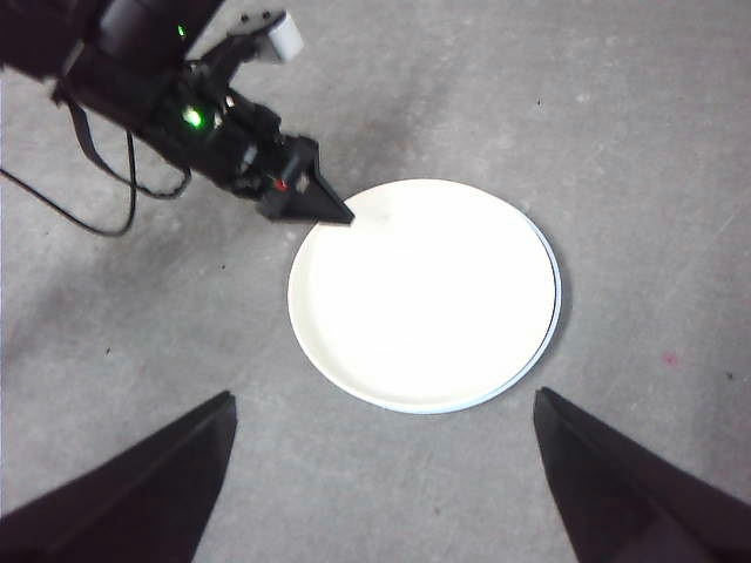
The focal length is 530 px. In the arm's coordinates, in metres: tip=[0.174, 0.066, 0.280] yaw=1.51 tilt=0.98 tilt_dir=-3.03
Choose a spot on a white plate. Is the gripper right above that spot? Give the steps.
White plate: at (424, 294)
Spot straight below the gripper: (485, 552)
Error right in the image ≈ -0.028 m
Error up in the image ≈ 0.185 m
Image right, in the arm's axes = (cos(yaw), sin(yaw)) = (cos(1.51), sin(1.51)) = (0.061, 0.998)
Image up, in the arm's axes = (-sin(yaw), cos(yaw)) = (-0.998, 0.061)
Move = error right · image right + error up · image up = -0.028 · (0.061, 0.998) + 0.185 · (-0.998, 0.061) = (-0.186, -0.017) m
Goal = tip + move = (0.174, 0.066) + (-0.186, -0.017) = (-0.012, 0.049) m
Distance to move = √((-0.186)² + (-0.017)²) = 0.187 m
Lined up (within 0.02 m)? 0.187 ≥ 0.02, so no
